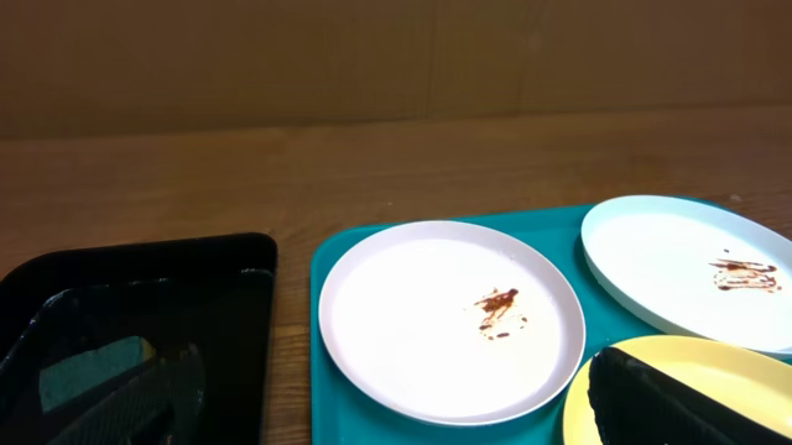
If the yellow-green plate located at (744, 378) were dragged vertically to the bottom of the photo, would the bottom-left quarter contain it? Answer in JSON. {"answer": "no"}
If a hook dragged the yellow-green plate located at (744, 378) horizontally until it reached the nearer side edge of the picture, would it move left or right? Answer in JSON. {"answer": "right"}
